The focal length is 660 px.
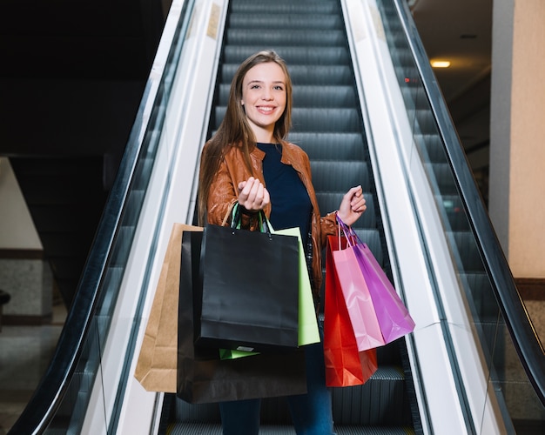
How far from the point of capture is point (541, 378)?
5.90 feet

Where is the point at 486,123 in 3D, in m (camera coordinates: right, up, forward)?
(4.17, 1.83, 12.79)

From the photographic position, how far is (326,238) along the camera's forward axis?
1.98 metres

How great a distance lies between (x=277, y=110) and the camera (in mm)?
1952

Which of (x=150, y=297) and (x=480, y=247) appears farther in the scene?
(x=150, y=297)

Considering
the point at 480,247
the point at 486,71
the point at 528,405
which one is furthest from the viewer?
the point at 486,71

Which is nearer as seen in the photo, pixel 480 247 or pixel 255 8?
pixel 480 247

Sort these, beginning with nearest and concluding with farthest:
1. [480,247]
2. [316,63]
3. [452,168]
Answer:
[480,247], [452,168], [316,63]

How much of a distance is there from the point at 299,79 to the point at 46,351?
6452mm

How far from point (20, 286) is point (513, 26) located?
414 inches

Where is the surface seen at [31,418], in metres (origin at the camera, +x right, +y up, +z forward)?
(-0.58, -0.48, 1.57)

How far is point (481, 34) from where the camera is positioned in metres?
8.21

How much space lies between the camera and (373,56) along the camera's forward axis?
5398 mm

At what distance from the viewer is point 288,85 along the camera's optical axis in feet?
6.58

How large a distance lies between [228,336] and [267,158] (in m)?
0.64

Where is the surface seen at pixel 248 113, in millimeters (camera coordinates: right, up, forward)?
(-71, 310, 1949)

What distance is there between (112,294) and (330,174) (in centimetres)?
250

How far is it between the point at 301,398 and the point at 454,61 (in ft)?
27.9

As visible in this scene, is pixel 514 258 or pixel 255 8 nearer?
pixel 514 258

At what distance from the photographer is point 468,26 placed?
26.2ft

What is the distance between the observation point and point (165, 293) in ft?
5.26

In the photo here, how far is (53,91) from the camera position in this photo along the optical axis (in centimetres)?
781

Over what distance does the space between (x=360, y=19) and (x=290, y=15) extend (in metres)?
1.93
